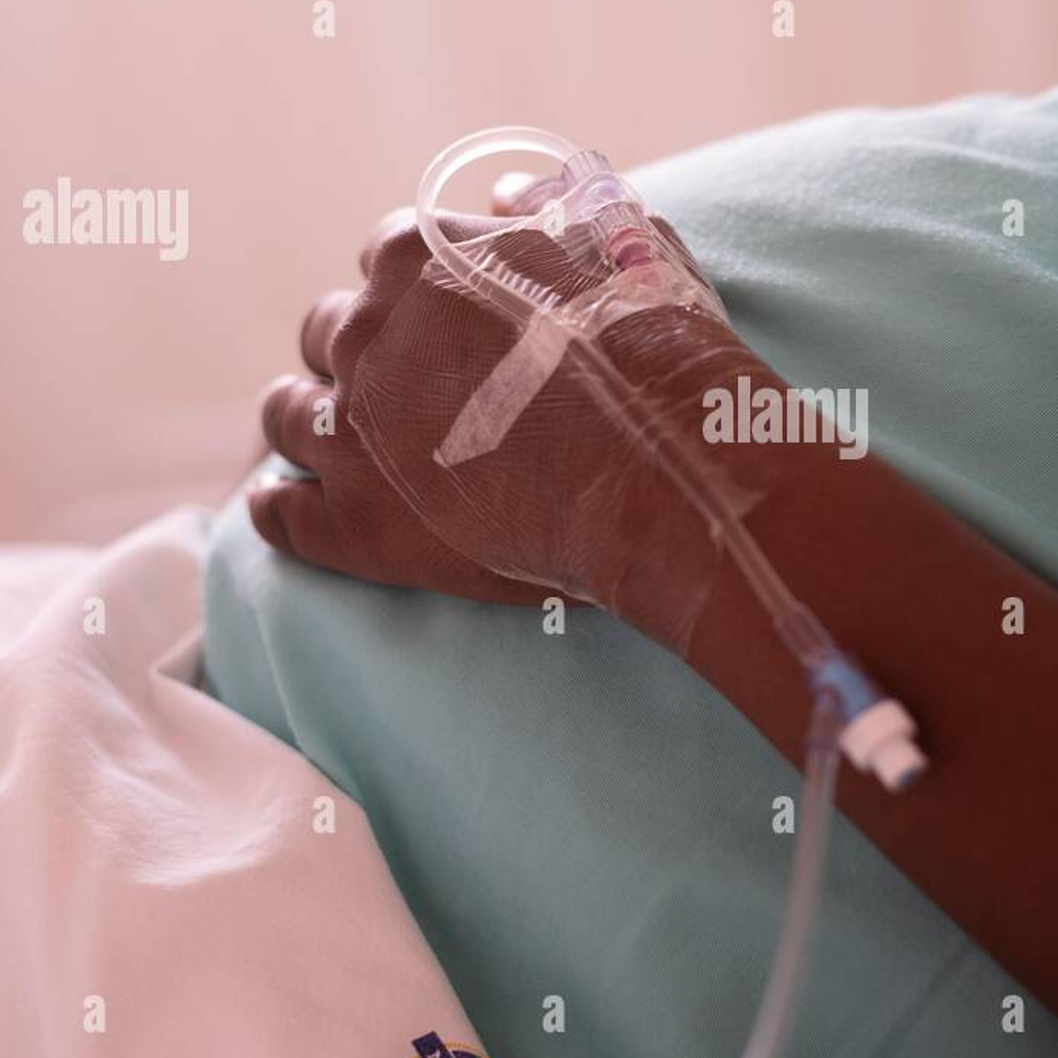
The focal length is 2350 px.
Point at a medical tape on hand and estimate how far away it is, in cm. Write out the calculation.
Location: (548, 357)
Opposite edges: (434, 453), (663, 265)
Size in the image = √((663 − 434)² + (453 − 265)²) = 296 px
True size ≈ 6.0 cm
Distance from the camera = focal length × true size / size in the image = 2350 × 6.0 / 296 = 47.6 cm
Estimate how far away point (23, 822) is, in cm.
49.7
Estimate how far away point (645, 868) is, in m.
0.482
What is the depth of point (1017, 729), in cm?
43.3
